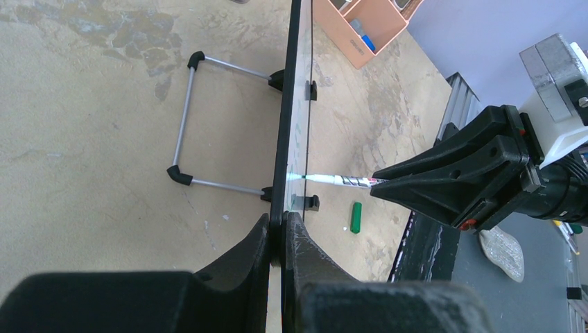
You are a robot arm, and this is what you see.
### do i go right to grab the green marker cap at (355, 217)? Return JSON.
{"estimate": true}

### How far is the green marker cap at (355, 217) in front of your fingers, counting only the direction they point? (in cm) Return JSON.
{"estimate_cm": 14.4}

